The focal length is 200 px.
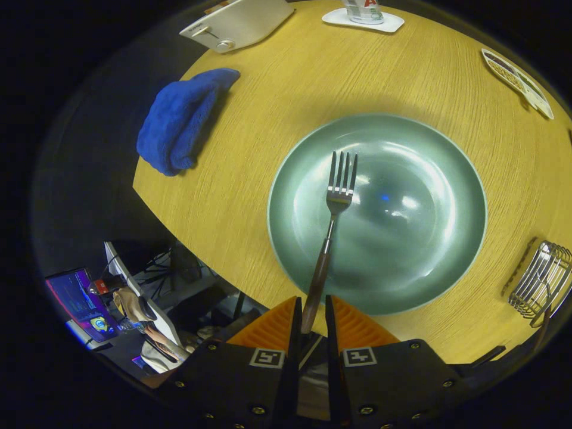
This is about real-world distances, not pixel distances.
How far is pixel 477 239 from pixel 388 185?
0.334ft

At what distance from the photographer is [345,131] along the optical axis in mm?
152

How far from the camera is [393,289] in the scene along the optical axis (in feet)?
0.505

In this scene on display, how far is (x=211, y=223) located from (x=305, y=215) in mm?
137

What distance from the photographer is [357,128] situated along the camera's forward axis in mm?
148

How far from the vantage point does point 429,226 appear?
0.141m

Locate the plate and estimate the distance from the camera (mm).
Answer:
(437, 179), 134 mm

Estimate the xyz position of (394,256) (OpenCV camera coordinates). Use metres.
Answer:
(0.099, 0.044, 0.156)

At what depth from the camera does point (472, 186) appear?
0.353ft

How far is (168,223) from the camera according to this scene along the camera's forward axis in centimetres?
29.6

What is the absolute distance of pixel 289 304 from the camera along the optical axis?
123mm

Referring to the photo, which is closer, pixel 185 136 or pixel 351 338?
pixel 351 338

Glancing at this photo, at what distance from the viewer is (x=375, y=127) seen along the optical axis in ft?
0.466

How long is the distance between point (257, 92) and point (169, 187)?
21.4 cm

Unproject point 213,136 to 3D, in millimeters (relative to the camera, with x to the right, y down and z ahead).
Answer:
(-103, -121, 237)

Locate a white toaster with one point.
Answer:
(237,24)

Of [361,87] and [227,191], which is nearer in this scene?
[361,87]

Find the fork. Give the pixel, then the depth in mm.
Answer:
(330, 238), 170 mm

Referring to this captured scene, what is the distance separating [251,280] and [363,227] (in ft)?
0.518

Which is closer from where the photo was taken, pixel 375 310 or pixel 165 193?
pixel 375 310
